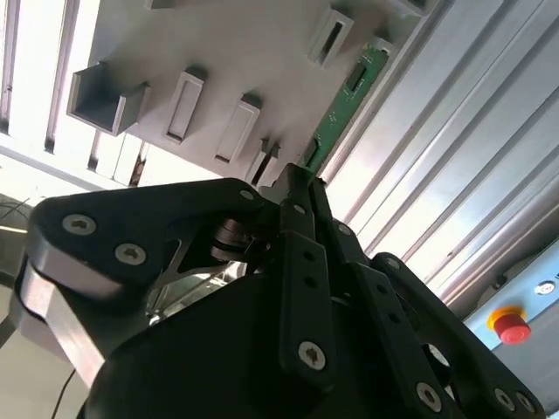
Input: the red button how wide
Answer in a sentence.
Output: That'd be about 0.027 m.
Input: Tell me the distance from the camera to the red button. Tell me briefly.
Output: Around 0.327 m.
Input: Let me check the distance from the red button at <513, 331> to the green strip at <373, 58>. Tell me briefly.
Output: Close to 0.314 m.
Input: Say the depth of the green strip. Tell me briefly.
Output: 0.149 m.
